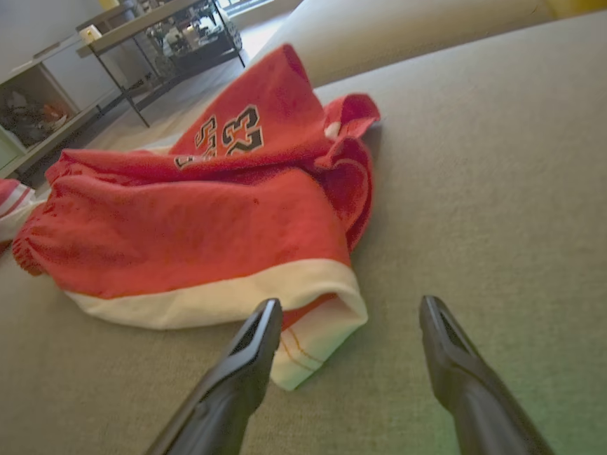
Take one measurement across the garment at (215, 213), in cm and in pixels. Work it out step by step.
Actual span ≈ 16.2 cm
Endpoints: (172, 328), (279, 48)
Span in the image = √((279 - 172)² + (328 - 48)²) = 300 px
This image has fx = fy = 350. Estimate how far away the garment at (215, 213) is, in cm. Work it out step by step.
Depth = focal length · actual span / span in the image = 350 · 16.2 / 300 = 18.9 cm
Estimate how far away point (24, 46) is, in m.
2.182
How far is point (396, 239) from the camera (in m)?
0.175
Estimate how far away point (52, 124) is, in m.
2.063
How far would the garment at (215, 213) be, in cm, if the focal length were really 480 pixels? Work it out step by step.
Depth = focal length · actual span / span in the image = 480 · 16.2 / 300 = 25.9 cm
